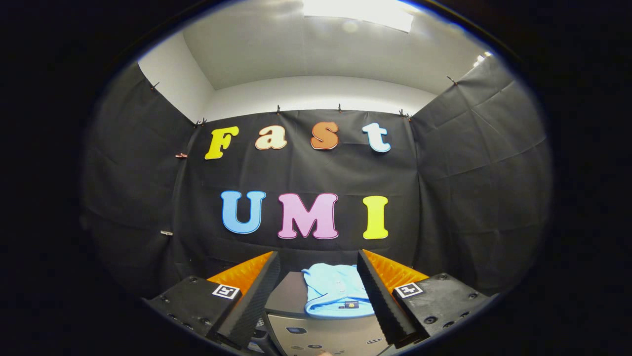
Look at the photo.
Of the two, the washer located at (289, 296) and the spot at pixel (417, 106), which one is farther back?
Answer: spot at pixel (417, 106)
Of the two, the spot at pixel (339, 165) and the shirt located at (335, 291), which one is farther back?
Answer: spot at pixel (339, 165)
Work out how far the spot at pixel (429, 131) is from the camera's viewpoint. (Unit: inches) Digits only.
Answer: 36.2
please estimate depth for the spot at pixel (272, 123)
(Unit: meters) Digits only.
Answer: 1.131
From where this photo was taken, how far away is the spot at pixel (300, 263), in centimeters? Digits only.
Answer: 81.3
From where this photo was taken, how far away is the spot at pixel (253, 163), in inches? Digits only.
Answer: 40.1
